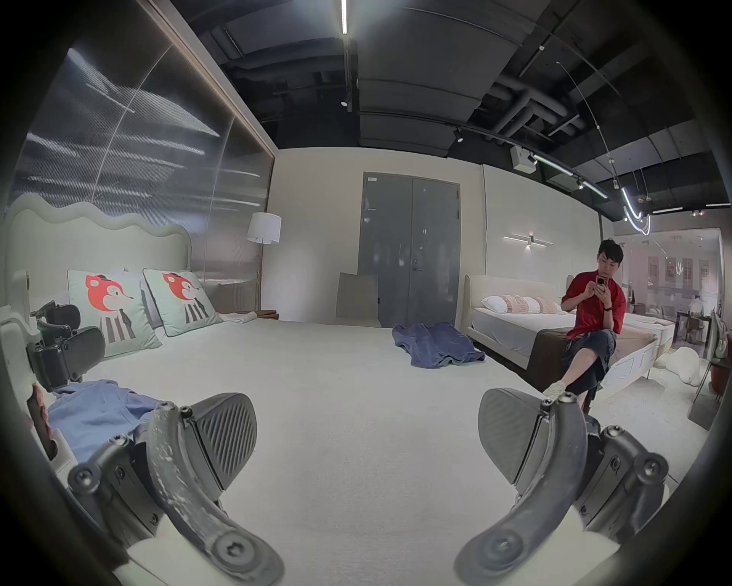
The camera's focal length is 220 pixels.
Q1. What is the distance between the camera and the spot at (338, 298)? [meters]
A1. about 1.95m

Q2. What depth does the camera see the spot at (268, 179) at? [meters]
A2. about 2.70m

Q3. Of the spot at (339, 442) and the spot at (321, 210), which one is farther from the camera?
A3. the spot at (321, 210)

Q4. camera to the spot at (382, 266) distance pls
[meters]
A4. about 2.88m

